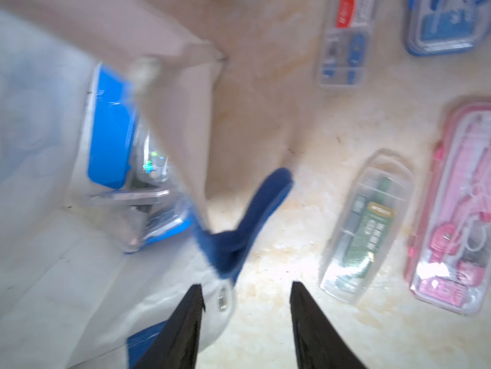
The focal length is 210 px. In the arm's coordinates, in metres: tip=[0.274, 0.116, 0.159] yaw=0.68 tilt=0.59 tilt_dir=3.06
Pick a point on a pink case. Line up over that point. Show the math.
Pink case: pixel (481, 169)
Going straight down, the gripper lands at: (301, 221)
Offset right in the image ≈ 0.138 m
Offset up in the image ≈ 0.056 m
Image right, in the arm's axes = (cos(yaw), sin(yaw)) = (cos(0.68), sin(0.68)) = (0.778, 0.629)
Image up, in the arm's axes = (-sin(yaw), cos(yaw)) = (-0.629, 0.778)
Move = offset right * image right + offset up * image up = 0.138 * (0.778, 0.629) + 0.056 * (-0.629, 0.778) = (0.072, 0.130) m
New position = tip + move = (0.274, 0.116) + (0.072, 0.130) = (0.346, 0.246) m
Length of the move = sqrt(0.072^2 + 0.130^2) = 0.149 m
Lined up before moving (within 0.02 m)? 0.149 >= 0.02, so no
